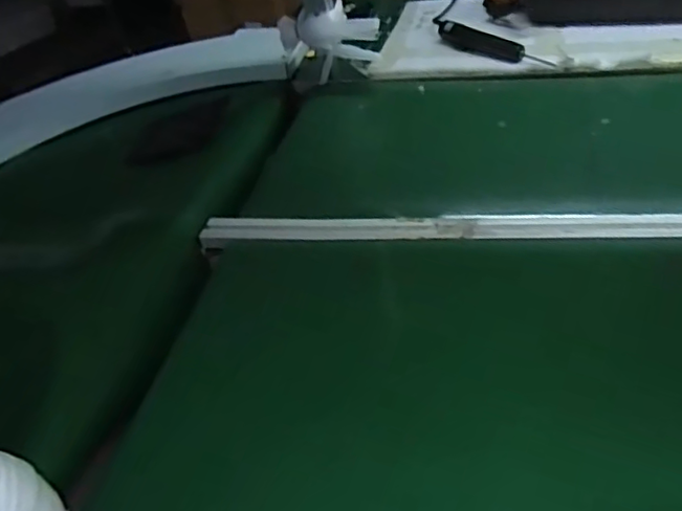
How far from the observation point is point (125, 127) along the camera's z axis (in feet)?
3.900

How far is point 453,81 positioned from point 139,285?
2.003 ft

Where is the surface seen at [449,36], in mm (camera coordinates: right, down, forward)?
(209, -419, 1162)

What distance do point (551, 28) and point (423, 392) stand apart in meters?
0.794

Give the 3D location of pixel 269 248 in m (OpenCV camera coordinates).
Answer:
(-0.081, -0.011, 0.804)

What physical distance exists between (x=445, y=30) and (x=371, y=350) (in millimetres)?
696

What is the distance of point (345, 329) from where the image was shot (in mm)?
762

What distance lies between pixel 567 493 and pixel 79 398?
549 millimetres

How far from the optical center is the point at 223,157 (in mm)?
1019

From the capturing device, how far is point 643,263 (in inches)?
27.96

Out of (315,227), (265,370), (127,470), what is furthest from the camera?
(315,227)

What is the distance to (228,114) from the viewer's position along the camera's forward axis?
1.119 metres

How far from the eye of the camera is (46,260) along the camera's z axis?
0.860 metres

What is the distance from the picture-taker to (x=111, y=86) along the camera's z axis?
4.153 ft

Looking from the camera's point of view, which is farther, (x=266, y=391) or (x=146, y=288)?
(x=146, y=288)

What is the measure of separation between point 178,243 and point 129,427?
264 millimetres

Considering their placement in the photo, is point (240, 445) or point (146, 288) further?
point (146, 288)

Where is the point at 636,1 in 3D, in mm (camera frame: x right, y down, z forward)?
(560, -484, 1100)

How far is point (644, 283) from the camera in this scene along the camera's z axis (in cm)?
71.5

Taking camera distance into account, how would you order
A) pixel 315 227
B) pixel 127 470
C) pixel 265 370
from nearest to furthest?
1. pixel 127 470
2. pixel 265 370
3. pixel 315 227

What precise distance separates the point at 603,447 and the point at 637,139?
0.444m

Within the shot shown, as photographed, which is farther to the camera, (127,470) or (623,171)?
(623,171)

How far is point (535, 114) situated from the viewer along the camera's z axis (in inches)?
37.49
